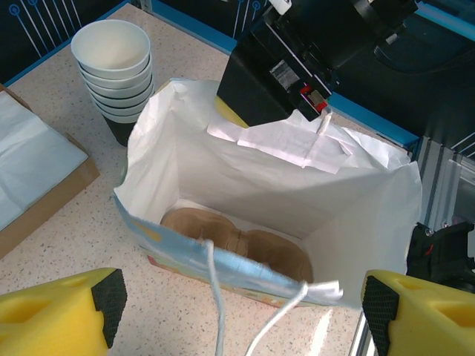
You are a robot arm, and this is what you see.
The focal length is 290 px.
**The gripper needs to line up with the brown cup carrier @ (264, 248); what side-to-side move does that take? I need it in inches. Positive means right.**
1.3

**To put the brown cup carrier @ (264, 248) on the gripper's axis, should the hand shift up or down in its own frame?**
down

